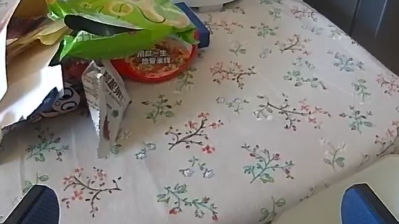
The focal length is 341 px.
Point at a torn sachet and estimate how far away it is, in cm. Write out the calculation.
Position in the image: (106, 106)
Edge pixels: (99, 61), (117, 137)
Size in pixels = √((117 − 99)² + (137 − 61)²) = 78 px
Real size ≈ 7.7 cm
Depth = focal length × real size ÷ size in pixels = 341 × 7.7 ÷ 78 = 33.7 cm
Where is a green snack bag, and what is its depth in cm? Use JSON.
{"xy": [116, 18], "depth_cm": 33.3}
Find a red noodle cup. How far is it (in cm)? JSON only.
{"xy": [156, 64], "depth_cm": 39.1}
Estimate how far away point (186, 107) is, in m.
0.363
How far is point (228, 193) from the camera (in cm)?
28.1
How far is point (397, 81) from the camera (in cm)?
40.6
